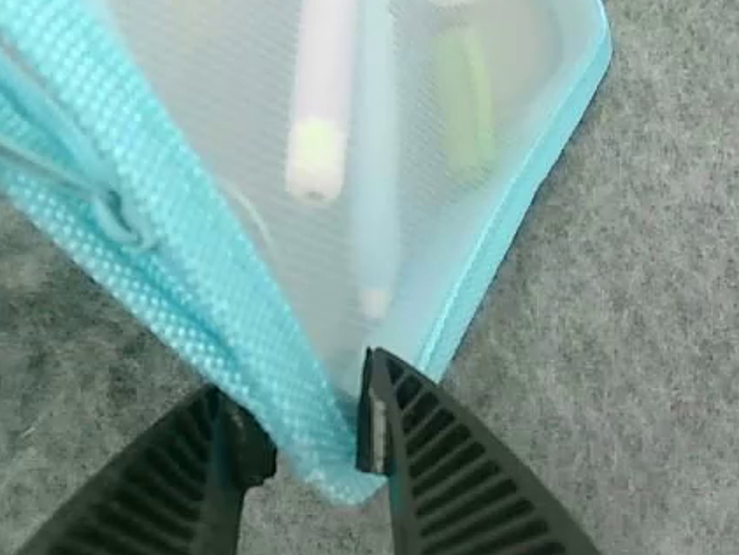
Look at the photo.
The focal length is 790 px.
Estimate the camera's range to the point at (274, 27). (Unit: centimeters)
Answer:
Roughly 19.0cm from the viewpoint.
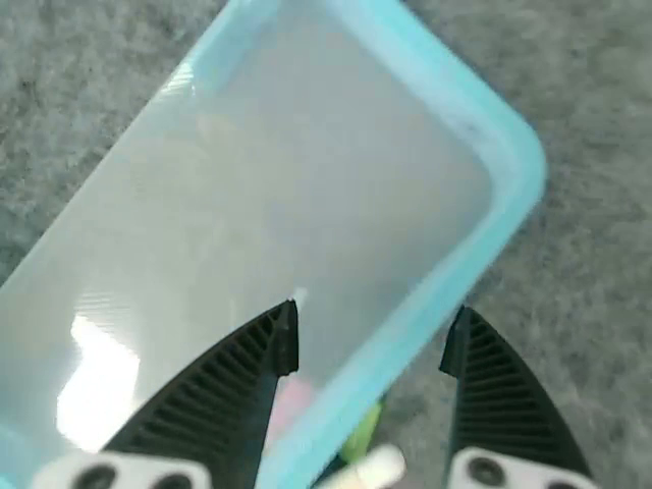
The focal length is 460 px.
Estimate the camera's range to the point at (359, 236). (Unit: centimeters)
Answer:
Roughly 17.7cm from the viewpoint.
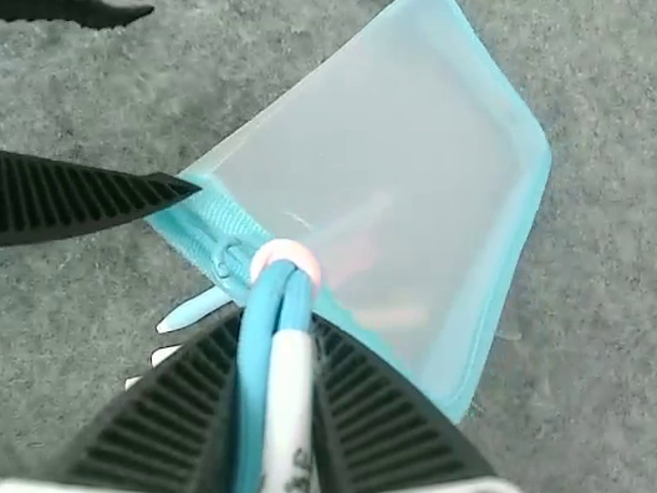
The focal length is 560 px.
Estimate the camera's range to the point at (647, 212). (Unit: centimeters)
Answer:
Roughly 33.5cm from the viewpoint.
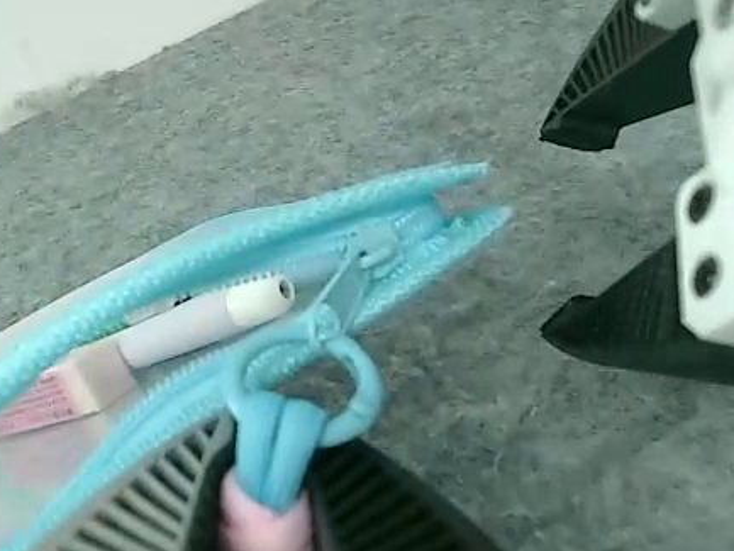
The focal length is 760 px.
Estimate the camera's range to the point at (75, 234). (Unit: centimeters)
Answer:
Roughly 35.8cm from the viewpoint.
